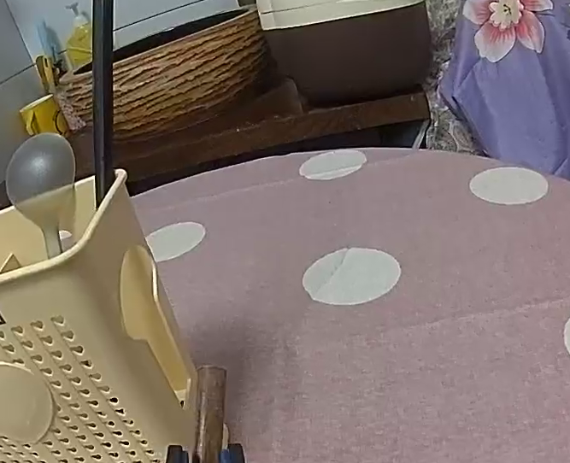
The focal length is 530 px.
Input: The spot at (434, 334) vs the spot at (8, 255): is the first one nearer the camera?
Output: No.
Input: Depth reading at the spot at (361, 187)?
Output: 19.3 inches.
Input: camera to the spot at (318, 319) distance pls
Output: 13.4 inches.
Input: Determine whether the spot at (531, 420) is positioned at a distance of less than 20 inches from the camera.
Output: Yes.
